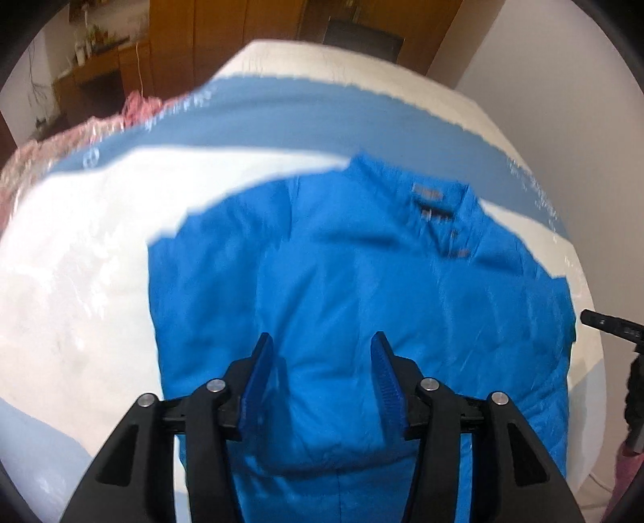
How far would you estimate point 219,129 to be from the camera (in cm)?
26.2

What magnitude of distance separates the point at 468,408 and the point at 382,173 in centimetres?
24.8

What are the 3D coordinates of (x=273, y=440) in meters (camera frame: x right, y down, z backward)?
(-0.028, 0.101, -0.122)

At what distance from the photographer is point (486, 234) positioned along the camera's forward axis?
26.8 cm

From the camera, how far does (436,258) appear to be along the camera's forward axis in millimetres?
224

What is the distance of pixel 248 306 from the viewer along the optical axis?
0.161 m

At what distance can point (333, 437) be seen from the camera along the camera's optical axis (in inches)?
5.01

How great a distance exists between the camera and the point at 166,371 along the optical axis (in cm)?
12.1

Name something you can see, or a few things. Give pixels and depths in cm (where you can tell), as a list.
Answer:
- blue jacket [362,306]: 17.6 cm
- pink blanket [60,149]
- bed [81,282]

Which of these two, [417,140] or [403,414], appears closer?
[403,414]

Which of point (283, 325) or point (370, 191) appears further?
point (370, 191)

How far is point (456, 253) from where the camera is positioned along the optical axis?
243mm

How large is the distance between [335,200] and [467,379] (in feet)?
0.656

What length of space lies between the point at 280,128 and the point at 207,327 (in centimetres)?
27.0

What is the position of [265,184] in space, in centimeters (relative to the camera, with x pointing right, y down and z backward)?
(-5.2, -8.2, -21.3)

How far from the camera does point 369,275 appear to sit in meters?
0.191

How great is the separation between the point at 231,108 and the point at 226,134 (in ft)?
0.258

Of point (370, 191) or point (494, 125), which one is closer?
point (370, 191)
